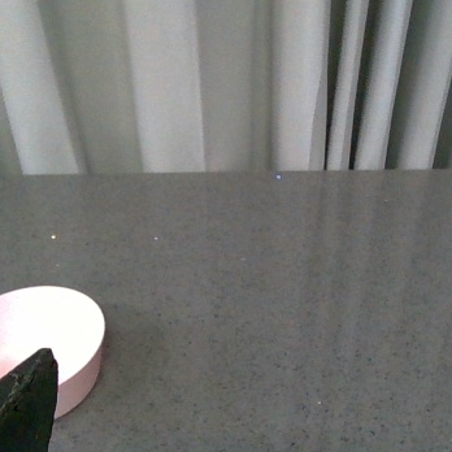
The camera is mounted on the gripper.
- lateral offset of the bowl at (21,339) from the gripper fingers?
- left: 19 cm
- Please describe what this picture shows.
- The picture shows a round, pale pink container on a speckled dark grey surface, with a light curtain behind it and part of a black gripper at the lower left.
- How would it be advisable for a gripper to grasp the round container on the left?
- Gently, by its rim
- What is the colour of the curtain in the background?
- The curtain is light grey.
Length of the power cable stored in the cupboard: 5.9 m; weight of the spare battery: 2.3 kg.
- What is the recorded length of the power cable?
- The recorded length of the power cable is 5.9 m.
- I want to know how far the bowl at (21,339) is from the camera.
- 44 cm
